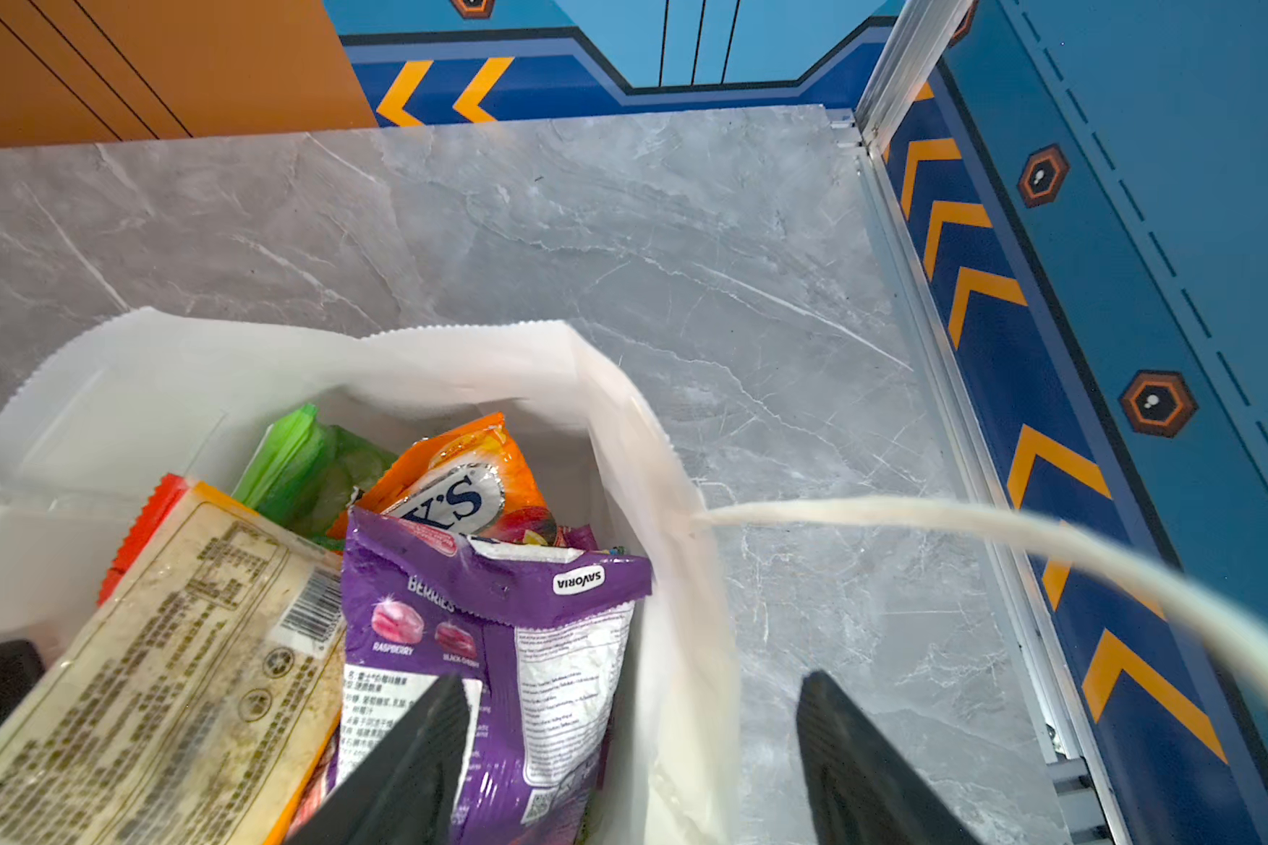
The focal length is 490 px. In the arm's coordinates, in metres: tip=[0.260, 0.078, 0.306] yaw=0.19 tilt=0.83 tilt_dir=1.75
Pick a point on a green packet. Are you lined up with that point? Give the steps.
Green packet: at (307, 468)
Where the gripper would land if it went straight down: (621, 659)
Gap right in the picture ≈ -0.127 m
Gap up in the picture ≈ 0.067 m
Picture right, in the arm's axes = (cos(yaw), sin(yaw)) = (cos(0.19), sin(0.19)) = (0.982, 0.189)
Picture up, in the arm's axes = (-sin(yaw), cos(yaw)) = (-0.189, 0.982)
Move = gap right · picture right + gap up · picture up = -0.127 · (0.982, 0.189) + 0.067 · (-0.189, 0.982) = (-0.137, 0.042) m
Target = tip + move = (0.260, 0.078) + (-0.137, 0.042) = (0.123, 0.120) m
Distance to move = √((-0.137)² + 0.042²) = 0.143 m
Lined up (within 0.02 m)? 0.143 ≥ 0.02, so no
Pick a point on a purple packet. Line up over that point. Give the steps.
Purple packet: at (505, 616)
Where the gripper would land if it went straight down: (621, 659)
Gap right in the picture ≈ -0.042 m
Gap up in the picture ≈ 0.014 m
Picture right, in the arm's axes = (cos(yaw), sin(yaw)) = (cos(0.19), sin(0.19)) = (0.982, 0.189)
Picture up, in the arm's axes = (-sin(yaw), cos(yaw)) = (-0.189, 0.982)
Move = gap right · picture right + gap up · picture up = -0.042 · (0.982, 0.189) + 0.014 · (-0.189, 0.982) = (-0.044, 0.006) m
Target = tip + move = (0.260, 0.078) + (-0.044, 0.006) = (0.216, 0.084) m
Distance to move = √((-0.044)² + 0.006²) = 0.044 m
Lined up before the move (within 0.02 m)? 0.044 ≥ 0.02, so no
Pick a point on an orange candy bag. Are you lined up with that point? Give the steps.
Orange candy bag: at (462, 486)
Where the gripper would land if it went straight down: (621, 659)
Gap right in the picture ≈ -0.070 m
Gap up in the picture ≈ 0.064 m
Picture right, in the arm's axes = (cos(yaw), sin(yaw)) = (cos(0.19), sin(0.19)) = (0.982, 0.189)
Picture up, in the arm's axes = (-sin(yaw), cos(yaw)) = (-0.189, 0.982)
Move = gap right · picture right + gap up · picture up = -0.070 · (0.982, 0.189) + 0.064 · (-0.189, 0.982) = (-0.081, 0.050) m
Target = tip + move = (0.260, 0.078) + (-0.081, 0.050) = (0.179, 0.128) m
Distance to move = √((-0.081)² + 0.050²) = 0.095 m
Lined up (within 0.02 m)? 0.095 ≥ 0.02, so no
